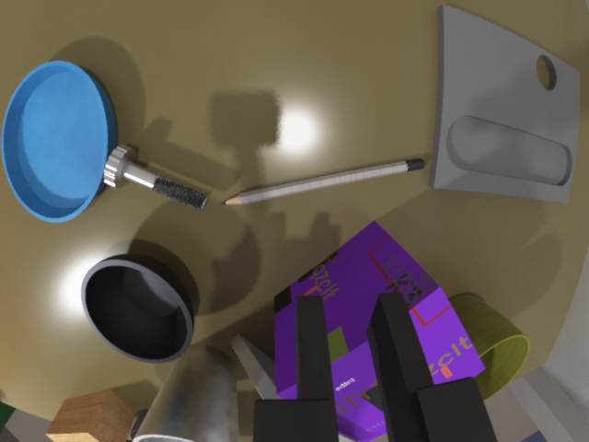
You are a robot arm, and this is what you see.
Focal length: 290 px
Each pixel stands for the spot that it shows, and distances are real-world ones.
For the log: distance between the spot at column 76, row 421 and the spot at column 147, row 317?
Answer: ~19.6 centimetres
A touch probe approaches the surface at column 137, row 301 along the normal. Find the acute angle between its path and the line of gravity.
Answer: ~1°
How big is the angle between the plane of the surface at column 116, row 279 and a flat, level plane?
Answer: ~55°
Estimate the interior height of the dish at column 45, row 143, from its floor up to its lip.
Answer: ~1.5 centimetres
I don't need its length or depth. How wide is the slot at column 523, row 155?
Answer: ~4.1 centimetres
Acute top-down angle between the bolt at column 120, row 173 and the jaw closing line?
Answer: ~24°
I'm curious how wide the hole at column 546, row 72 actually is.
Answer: ~3.3 centimetres
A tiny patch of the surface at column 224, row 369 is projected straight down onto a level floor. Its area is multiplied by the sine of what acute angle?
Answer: ~7°
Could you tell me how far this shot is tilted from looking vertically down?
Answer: ~18°
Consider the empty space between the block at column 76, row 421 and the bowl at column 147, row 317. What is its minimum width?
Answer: ~13.4 centimetres
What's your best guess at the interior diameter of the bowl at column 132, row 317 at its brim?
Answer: ~8.2 centimetres
